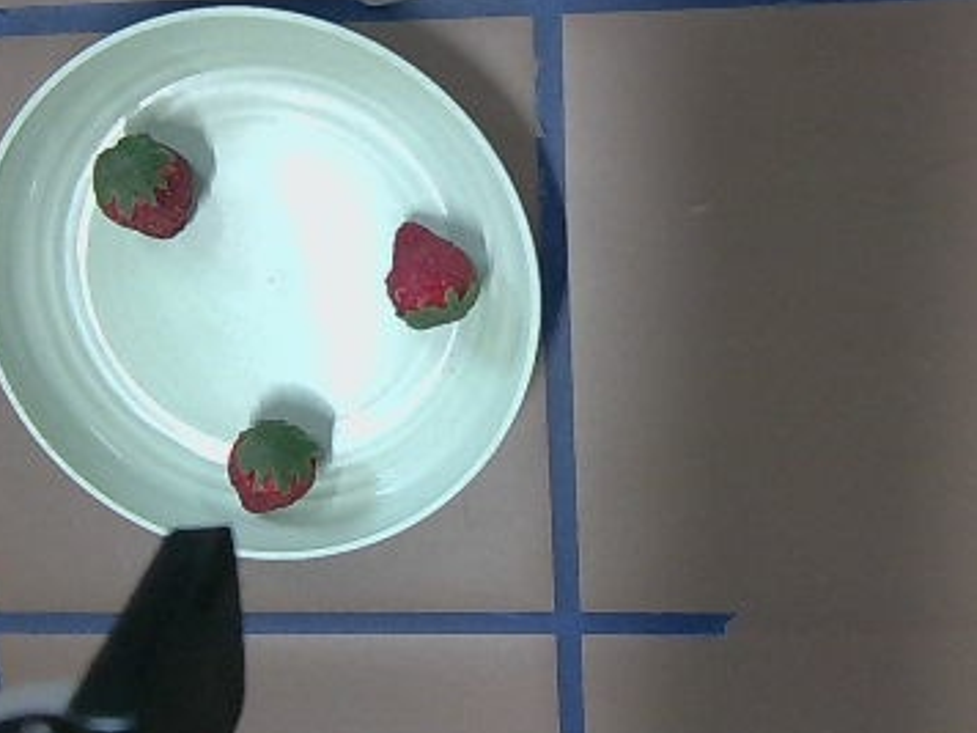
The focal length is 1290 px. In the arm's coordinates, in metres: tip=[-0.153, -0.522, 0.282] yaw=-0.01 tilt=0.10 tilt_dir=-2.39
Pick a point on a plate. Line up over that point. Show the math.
Plate: at (138, 350)
Where the gripper would land: (641, 129)
Gap right in the image ≈ -0.182 m
Gap up in the image ≈ -0.081 m
Image right, in the arm's axes = (cos(yaw), sin(yaw)) = (cos(-0.01), sin(-0.01)) = (1.000, -0.010)
Image up, in the arm's axes = (-sin(yaw), cos(yaw)) = (0.010, 1.000)
Move = gap right × image right + gap up × image up = -0.182 × (1.000, -0.010) + (-0.081) × (0.010, 1.000) = (-0.183, -0.079) m
Goal = tip + move = (-0.153, -0.522) + (-0.183, -0.079) = (-0.336, -0.601) m
Length of the move = √((-0.183)² + (-0.079)²) = 0.199 m
Already lined up (within 0.02 m)? 0.199 ≥ 0.02, so no
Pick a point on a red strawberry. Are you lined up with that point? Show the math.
Red strawberry: at (144, 190)
Where the gripper would land: (641, 129)
Gap right in the image ≈ -0.164 m
Gap up in the image ≈ -0.015 m
Image right, in the arm's axes = (cos(yaw), sin(yaw)) = (cos(-0.01), sin(-0.01)) = (1.000, -0.010)
Image up, in the arm's axes = (-sin(yaw), cos(yaw)) = (0.010, 1.000)
Move = gap right × image right + gap up × image up = -0.164 × (1.000, -0.010) + (-0.015) × (0.010, 1.000) = (-0.164, -0.013) m
Goal = tip + move = (-0.153, -0.522) + (-0.164, -0.013) = (-0.317, -0.535) m
Length of the move = √((-0.164)² + (-0.013)²) = 0.165 m
Lined up (within 0.02 m)? 0.165 ≥ 0.02, so no
